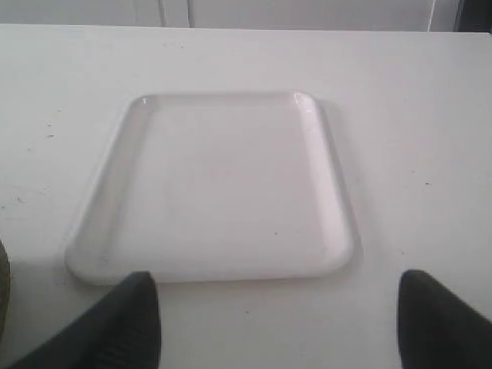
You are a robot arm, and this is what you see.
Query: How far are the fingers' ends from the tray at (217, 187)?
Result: I estimate 11 inches.
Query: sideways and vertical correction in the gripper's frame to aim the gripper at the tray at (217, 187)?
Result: Move the gripper 2 inches to the left and 3 inches down.
